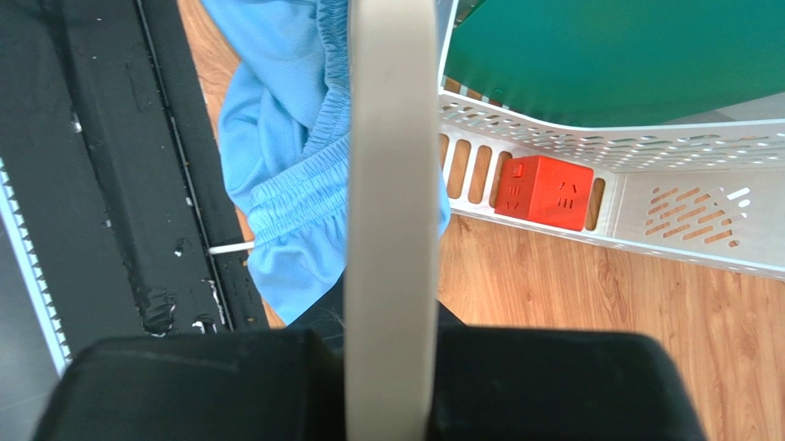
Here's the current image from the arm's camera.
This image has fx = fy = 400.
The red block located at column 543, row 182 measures 57 millimeters across.
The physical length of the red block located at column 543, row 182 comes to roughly 80 millimeters.
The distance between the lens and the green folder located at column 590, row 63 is 278 millimeters.
